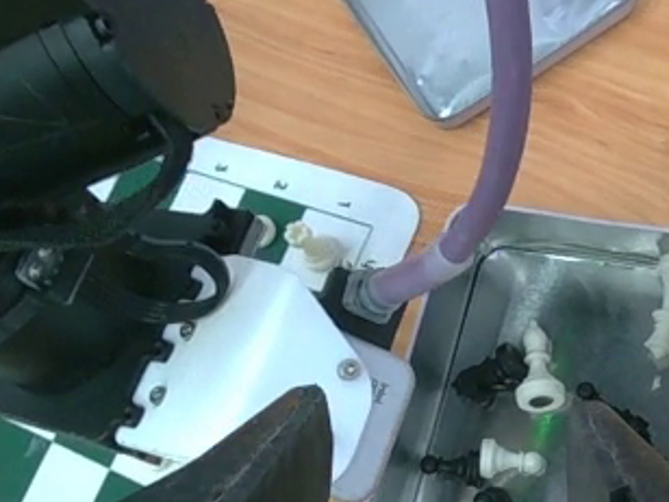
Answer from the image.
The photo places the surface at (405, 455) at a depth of 14.4 inches.
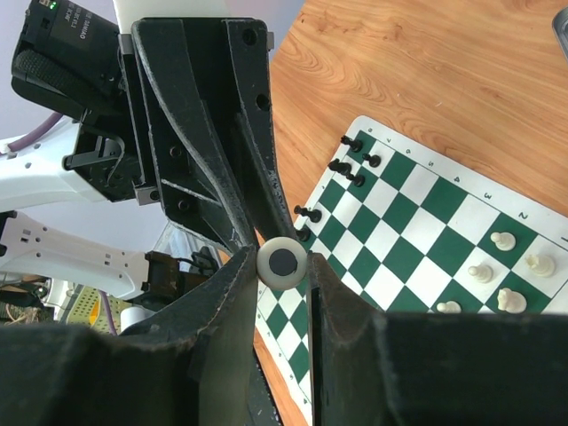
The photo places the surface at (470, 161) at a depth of 14.5 inches.
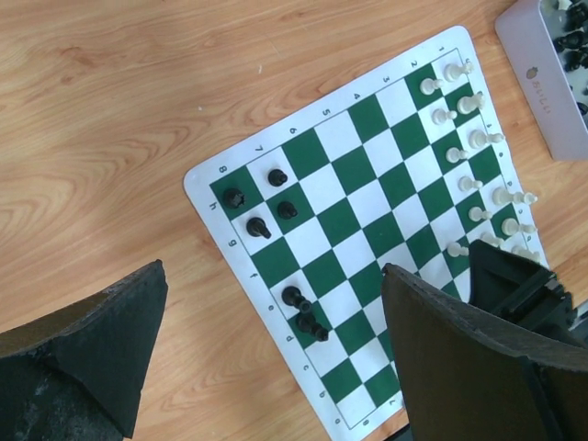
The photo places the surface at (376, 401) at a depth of 16.9 inches.
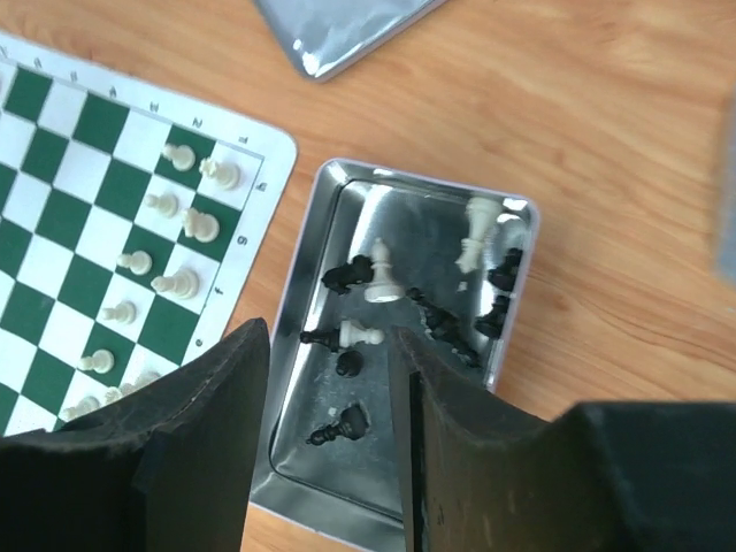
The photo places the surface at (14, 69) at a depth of 14.3 inches.
